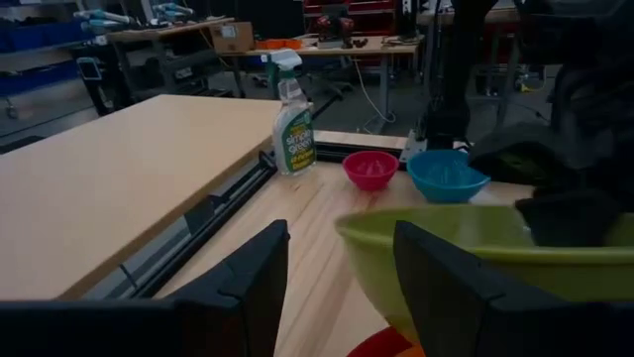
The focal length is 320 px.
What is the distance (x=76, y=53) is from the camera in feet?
11.664

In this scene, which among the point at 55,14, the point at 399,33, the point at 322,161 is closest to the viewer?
the point at 322,161

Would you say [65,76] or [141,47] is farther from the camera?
[65,76]

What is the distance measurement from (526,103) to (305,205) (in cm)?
364.0

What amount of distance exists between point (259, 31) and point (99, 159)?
3.063 metres

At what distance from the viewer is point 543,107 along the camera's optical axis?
3.246 meters

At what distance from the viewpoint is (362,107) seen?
11.702 feet

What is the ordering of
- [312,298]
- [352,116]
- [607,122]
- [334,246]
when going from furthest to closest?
1. [352,116]
2. [334,246]
3. [312,298]
4. [607,122]

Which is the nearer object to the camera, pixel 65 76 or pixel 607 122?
pixel 607 122

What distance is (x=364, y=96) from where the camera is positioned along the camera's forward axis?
152.41 inches

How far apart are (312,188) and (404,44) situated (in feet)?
7.974

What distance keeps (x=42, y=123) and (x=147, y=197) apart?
421.1 centimetres

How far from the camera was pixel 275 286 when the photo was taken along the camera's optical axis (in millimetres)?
82

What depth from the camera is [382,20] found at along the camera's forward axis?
363.7 cm

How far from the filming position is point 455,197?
57.5 centimetres

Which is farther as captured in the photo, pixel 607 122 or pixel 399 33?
pixel 399 33

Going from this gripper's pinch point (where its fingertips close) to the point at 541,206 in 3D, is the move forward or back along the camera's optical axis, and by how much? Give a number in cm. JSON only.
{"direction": "forward", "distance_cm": 11.8}

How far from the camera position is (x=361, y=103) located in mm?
3669

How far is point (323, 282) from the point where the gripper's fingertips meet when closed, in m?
0.394

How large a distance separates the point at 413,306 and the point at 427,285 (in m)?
0.012

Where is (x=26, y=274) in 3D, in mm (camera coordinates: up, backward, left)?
(-143, -491, 454)

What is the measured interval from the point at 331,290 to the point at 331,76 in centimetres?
393.1

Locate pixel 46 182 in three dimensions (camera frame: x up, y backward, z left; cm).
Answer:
(-0.3, -74.8, 64.5)

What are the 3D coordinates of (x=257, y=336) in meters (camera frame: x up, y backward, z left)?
(-0.032, -0.066, 0.013)

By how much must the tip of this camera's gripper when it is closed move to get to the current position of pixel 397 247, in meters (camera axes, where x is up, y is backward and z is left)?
(-0.002, 0.007, -0.015)

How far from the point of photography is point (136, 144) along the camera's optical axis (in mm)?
914

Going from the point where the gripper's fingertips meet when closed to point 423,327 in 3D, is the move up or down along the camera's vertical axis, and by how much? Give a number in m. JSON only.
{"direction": "down", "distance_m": 0.020}
